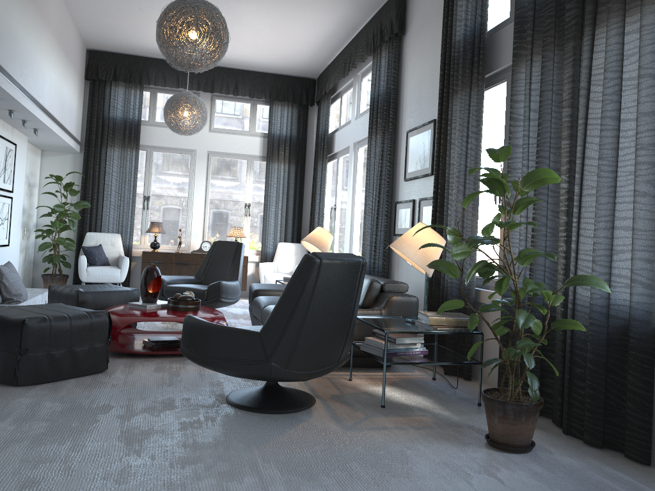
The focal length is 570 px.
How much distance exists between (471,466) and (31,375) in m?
2.32

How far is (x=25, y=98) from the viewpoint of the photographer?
16.1ft

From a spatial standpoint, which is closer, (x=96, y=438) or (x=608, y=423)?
(x=96, y=438)

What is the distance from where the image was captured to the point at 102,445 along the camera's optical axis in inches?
89.0

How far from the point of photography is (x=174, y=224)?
808 centimetres

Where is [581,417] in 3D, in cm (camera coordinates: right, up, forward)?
(119, -91, 266)

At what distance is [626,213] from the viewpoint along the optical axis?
101 inches

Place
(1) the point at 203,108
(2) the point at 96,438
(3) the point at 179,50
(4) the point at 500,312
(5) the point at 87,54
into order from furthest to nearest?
(5) the point at 87,54 → (1) the point at 203,108 → (3) the point at 179,50 → (4) the point at 500,312 → (2) the point at 96,438

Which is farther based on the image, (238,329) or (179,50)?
(179,50)

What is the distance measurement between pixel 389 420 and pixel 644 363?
117 centimetres

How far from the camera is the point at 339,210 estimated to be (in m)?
7.48

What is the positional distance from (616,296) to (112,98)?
6991mm

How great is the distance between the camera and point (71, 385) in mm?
3137

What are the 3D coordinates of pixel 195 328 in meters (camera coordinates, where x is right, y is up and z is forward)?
(-0.67, -0.53, 2.86)

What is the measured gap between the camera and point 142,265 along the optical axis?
24.5ft

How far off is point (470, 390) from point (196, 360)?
1.73 meters

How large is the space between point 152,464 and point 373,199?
158 inches

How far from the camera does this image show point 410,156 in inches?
202

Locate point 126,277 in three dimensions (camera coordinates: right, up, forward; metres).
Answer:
(-2.74, -0.75, 7.75)

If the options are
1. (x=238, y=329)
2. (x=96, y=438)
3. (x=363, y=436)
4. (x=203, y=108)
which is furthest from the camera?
(x=203, y=108)

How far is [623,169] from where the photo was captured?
2.60 metres

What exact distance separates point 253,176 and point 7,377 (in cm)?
559

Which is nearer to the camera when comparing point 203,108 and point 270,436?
point 270,436
